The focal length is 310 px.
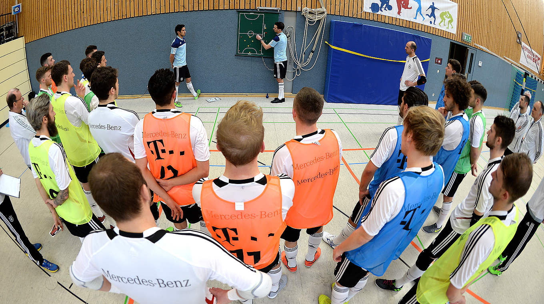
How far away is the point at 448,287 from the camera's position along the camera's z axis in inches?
76.1

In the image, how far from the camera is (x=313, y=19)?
775 centimetres

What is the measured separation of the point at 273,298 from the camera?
2.80 meters

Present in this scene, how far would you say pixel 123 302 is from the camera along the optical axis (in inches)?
108

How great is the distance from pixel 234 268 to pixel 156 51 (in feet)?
25.2

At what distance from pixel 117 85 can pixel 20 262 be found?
6.94ft

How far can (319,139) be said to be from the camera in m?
2.32

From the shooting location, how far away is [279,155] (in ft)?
7.46

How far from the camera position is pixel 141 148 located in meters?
2.52

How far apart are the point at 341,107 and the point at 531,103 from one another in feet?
18.6

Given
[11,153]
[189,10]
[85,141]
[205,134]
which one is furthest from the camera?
[189,10]

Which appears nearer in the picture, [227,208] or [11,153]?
[227,208]

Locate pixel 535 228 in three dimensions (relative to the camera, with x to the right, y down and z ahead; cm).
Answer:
(245, 71, 288)

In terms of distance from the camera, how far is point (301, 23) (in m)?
7.84

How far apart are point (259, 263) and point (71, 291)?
6.82 ft

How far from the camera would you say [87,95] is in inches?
152

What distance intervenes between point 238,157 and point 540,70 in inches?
618

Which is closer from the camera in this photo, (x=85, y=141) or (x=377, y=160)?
(x=377, y=160)

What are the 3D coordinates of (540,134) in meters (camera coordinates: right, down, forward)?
(3.56, -0.23, 4.09)

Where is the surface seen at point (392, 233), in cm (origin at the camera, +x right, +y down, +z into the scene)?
(79, 53, 201)

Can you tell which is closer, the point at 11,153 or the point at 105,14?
the point at 11,153

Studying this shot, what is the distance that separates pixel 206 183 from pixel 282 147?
2.43 feet

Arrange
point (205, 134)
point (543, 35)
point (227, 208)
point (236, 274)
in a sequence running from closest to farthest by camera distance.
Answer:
point (236, 274)
point (227, 208)
point (205, 134)
point (543, 35)
